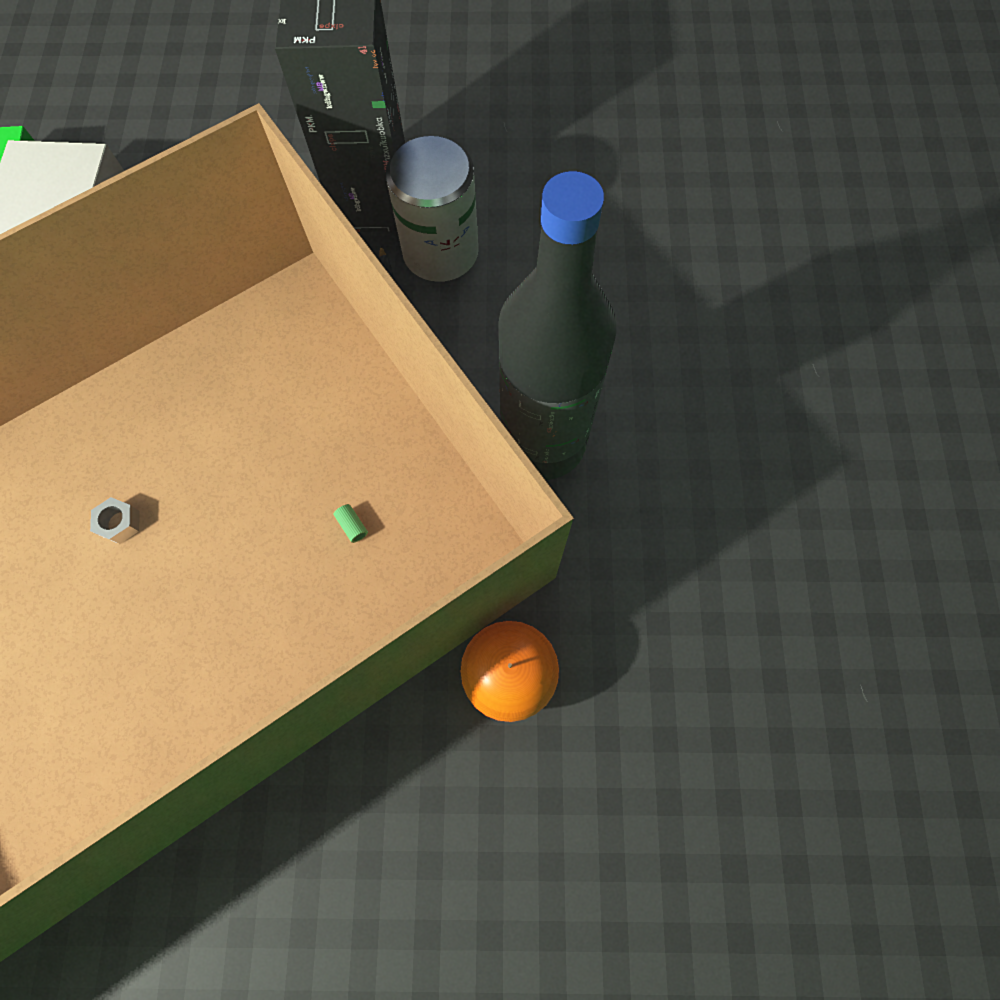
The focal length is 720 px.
Tell me the distance from the viewpoint to the box near (344, 101). Answer: ~22.2 in
How far is the nut near (107, 513) from the can near (434, 207)? Answer: ~14.8 in
Say the depth of the can near (434, 207). Answer: ~23.2 in
Compare the depth of the cap near (350, 523) and point (477, 413). Which is farther? Answer: the cap near (350, 523)
Point (598, 268) or point (996, 830), farther from camera? Answer: point (598, 268)
Give the depth of the nut near (107, 513) relative to the camera. Answer: ~23.9 in
what depth is point (115, 581) at Answer: ~23.5 in
How far off is the cap near (350, 523) from the box near (344, 101)? Answer: ~13.2 in
